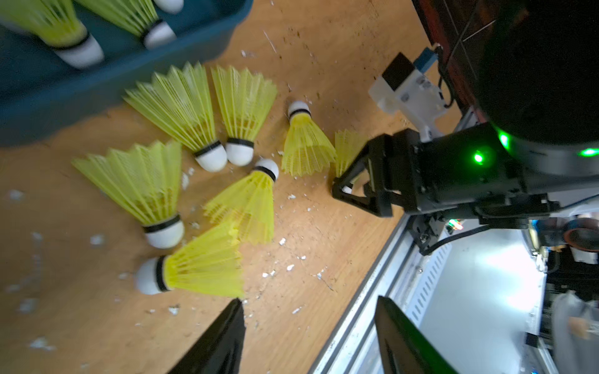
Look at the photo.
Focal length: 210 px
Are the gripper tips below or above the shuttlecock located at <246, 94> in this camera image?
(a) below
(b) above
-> a
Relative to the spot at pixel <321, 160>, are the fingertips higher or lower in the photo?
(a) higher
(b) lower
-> b
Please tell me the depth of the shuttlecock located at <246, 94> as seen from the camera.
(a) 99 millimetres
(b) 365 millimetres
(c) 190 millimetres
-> c
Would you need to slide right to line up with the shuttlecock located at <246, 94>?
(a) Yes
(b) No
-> b
